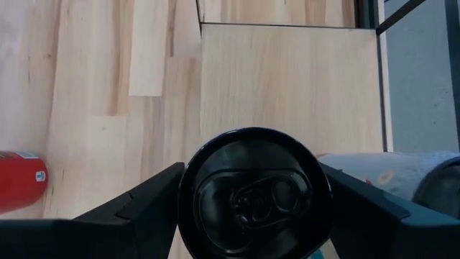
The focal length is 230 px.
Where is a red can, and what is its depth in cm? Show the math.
Position in the image: (23, 168)
Opposite edges: (24, 152), (24, 206)
Size in pixels = 206 - 152 = 54 px
True size ≈ 5.9 cm
Distance from the camera = focal length * true size / size in pixels = 230 * 5.9 / 54 = 25.1 cm
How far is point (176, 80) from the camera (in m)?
0.294
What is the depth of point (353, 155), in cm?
15.9
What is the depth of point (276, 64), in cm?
25.4
